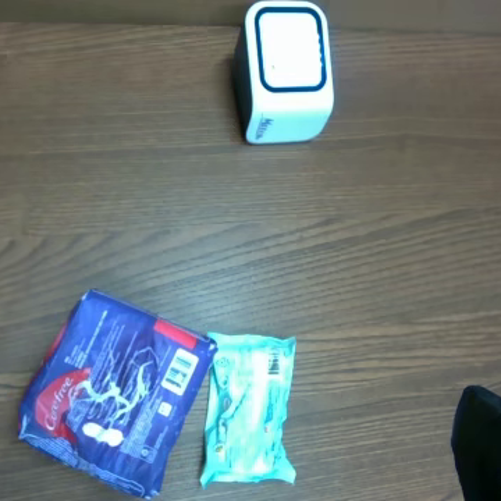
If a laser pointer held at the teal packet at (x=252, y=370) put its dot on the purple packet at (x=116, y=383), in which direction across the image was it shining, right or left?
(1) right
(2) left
2
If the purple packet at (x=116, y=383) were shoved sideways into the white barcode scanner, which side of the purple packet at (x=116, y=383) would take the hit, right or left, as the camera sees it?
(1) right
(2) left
1
